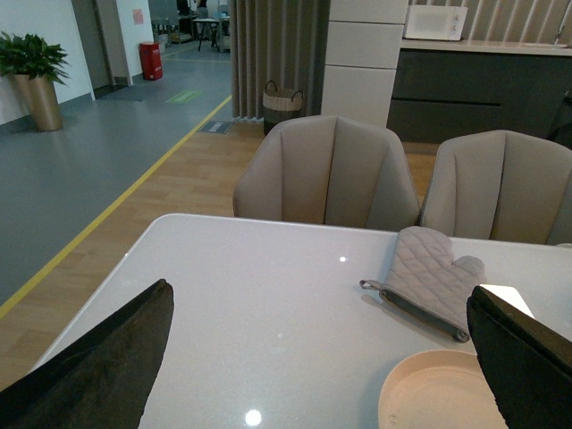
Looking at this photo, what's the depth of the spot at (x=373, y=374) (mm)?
467 mm

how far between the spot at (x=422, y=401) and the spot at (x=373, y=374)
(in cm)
6.6 cm

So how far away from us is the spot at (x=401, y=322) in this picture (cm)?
54.6 cm

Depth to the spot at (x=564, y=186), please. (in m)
0.830 m

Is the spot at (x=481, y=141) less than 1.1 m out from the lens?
yes

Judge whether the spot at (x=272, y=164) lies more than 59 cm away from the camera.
yes

